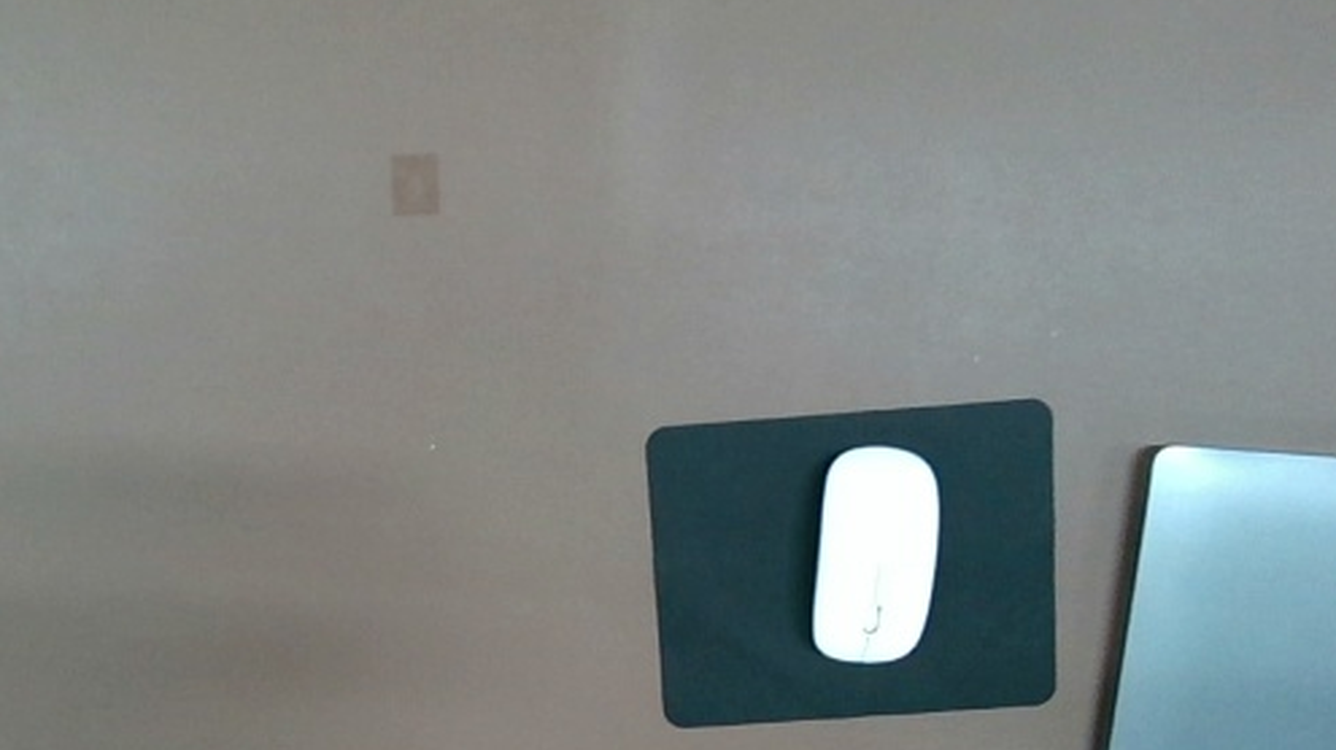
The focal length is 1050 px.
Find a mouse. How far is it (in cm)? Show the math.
Location: (875, 554)
Edges: (868, 661), (886, 446)
Size in the image = √((886 − 868)² + (661 − 446)²) = 216 px
Physical size ≈ 11.2 cm
Depth = focal length × physical size ÷ size in the image = 1050 × 11.2 ÷ 216 = 54.4 cm
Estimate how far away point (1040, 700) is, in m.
0.56
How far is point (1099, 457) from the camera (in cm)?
53.5
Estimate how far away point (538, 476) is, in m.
0.55
